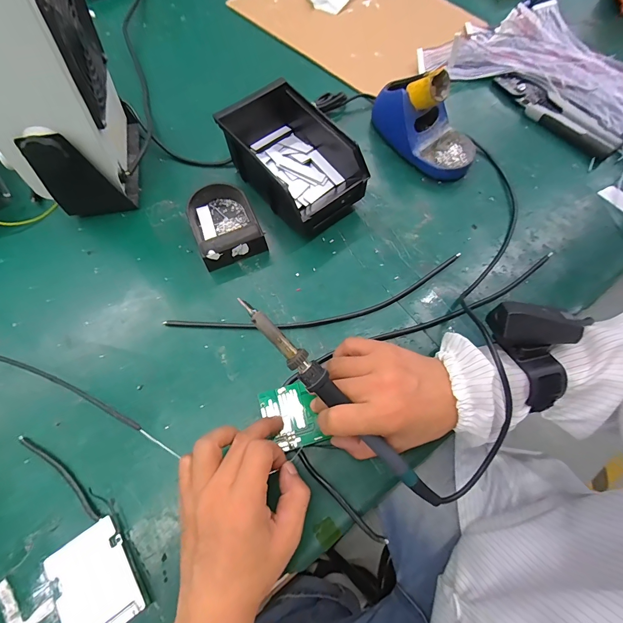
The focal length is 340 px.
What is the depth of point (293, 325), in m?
0.380
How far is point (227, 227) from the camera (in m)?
0.393
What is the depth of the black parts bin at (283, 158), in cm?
42.1
